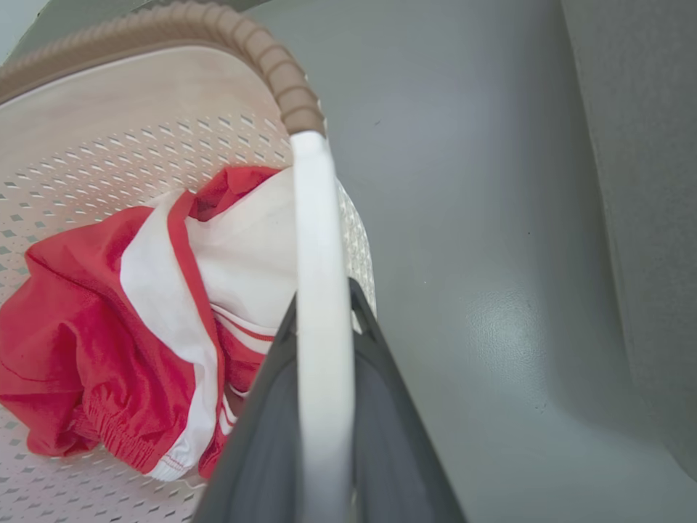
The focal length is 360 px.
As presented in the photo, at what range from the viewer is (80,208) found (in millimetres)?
206

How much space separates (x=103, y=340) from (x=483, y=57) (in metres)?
0.281

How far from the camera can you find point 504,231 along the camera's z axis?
20.9cm

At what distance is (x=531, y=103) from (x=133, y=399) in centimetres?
28.5

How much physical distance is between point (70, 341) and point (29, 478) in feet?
0.345

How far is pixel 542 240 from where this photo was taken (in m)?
0.212

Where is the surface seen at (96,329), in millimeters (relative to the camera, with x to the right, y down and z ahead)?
(-140, 38, 181)

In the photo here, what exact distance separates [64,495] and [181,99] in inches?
9.48

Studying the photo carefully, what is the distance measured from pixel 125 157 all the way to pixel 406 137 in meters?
0.165

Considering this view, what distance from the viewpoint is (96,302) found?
0.611ft

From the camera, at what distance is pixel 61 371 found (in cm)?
17.9

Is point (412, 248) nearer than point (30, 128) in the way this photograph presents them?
No

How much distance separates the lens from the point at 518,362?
7.92 inches

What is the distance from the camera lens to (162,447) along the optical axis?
173 millimetres

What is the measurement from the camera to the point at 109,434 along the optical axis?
171mm

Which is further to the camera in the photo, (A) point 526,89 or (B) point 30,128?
(A) point 526,89

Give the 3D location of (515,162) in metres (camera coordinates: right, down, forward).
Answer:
(0.098, -0.058, 0.214)

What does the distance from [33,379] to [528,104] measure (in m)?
0.330

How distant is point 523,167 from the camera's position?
214 millimetres

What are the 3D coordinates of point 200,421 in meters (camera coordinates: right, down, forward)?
(-0.075, 0.082, 0.172)

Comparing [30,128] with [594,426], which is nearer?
[30,128]
